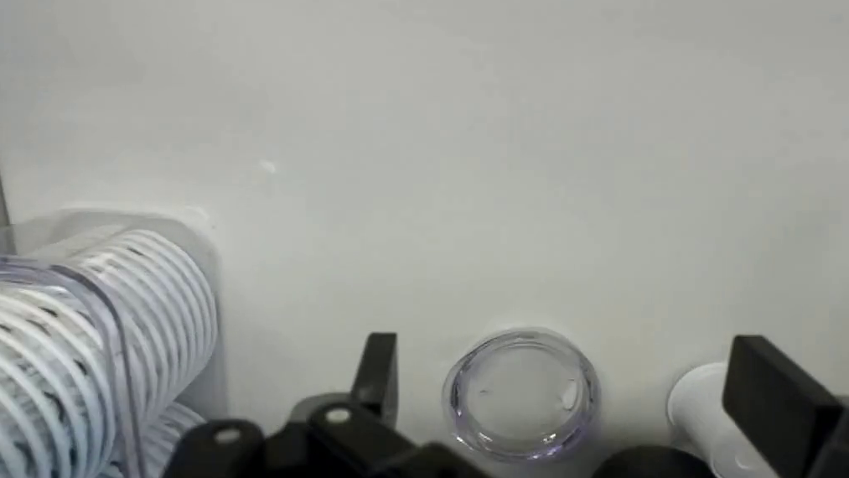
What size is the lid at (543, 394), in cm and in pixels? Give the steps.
Actual span ≈ 8.3 cm
Edge pixels: (443, 399), (599, 392)
Span in the image = √((599 − 443)² + (399 − 392)²) = 156 px
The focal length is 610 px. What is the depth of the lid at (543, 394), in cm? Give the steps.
Distance = focal length × actual span ÷ span in the image = 610 × 8.3 ÷ 156 = 32.5 cm
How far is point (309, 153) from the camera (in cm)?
29.4
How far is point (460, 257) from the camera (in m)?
0.308
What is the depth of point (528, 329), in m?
0.319
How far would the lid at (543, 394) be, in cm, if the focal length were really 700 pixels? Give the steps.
Distance = focal length × actual span ÷ span in the image = 700 × 8.3 ÷ 156 = 37.2 cm
